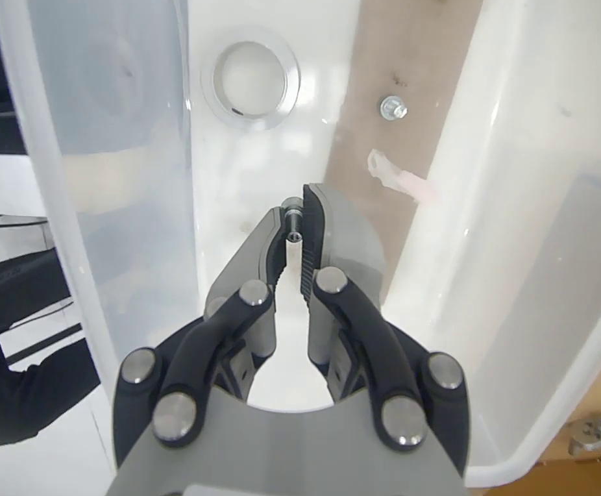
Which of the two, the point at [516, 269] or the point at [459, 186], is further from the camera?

Between the point at [459, 186] and the point at [516, 269], the one that lies farther from the camera is the point at [516, 269].

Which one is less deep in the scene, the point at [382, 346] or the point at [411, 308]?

In the comparison between the point at [382, 346] and the point at [411, 308], the closer to the camera is the point at [382, 346].

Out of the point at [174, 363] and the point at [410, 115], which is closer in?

Comparing the point at [174, 363] with the point at [410, 115], the nearer to the camera is the point at [174, 363].

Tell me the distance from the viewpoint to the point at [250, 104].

Relative to the camera, the point at [250, 104] sits at a depth of 6.3 inches.

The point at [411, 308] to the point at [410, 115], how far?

Measured in 3D, the distance from the point at [411, 308] to the point at [410, 115] is 5.4 inches.

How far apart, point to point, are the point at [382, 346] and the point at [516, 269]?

The estimated distance from the point at [516, 269] to the point at [382, 346] is 7.7 inches.

